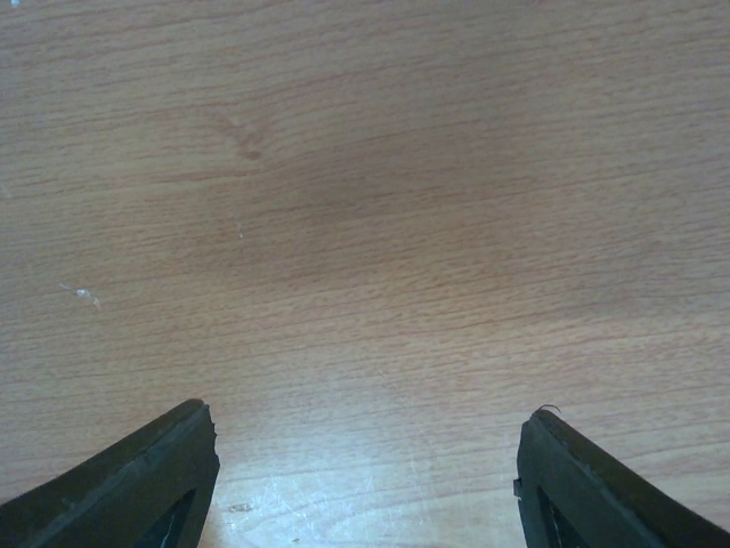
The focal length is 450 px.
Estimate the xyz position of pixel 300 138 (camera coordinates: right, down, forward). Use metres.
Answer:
(-0.018, -0.037, 0.121)

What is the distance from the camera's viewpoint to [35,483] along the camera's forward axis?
148mm

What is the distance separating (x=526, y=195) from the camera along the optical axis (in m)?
0.117

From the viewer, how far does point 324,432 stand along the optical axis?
0.437 feet

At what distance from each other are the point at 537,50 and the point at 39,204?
14.7 centimetres

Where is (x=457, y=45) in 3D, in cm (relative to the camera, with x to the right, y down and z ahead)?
(2.4, -5.8, 11.3)

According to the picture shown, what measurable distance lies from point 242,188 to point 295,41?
42 millimetres

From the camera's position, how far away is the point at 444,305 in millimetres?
123

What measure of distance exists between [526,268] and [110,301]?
0.401 feet

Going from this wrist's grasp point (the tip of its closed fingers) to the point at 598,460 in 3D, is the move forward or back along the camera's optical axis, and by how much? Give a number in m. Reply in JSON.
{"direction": "back", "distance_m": 0.024}

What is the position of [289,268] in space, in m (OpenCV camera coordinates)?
(-0.022, -0.001, 0.127)

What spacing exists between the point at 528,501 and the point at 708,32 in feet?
0.383

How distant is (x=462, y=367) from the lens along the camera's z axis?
126mm

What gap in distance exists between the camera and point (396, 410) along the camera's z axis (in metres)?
0.130

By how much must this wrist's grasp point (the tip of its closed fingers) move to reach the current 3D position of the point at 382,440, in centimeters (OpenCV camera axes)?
(0.4, 1.5, 3.6)

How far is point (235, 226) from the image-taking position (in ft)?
0.416

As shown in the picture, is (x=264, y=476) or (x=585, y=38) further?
(x=264, y=476)

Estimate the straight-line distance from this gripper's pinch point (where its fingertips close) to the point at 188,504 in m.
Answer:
0.037

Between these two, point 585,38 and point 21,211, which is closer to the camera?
point 585,38

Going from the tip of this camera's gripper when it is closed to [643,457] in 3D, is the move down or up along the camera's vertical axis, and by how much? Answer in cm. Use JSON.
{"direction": "down", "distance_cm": 1.8}

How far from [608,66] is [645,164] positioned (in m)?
0.026

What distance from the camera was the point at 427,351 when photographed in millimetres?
126

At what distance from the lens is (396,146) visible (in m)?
0.119

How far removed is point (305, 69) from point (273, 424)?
4.01 inches
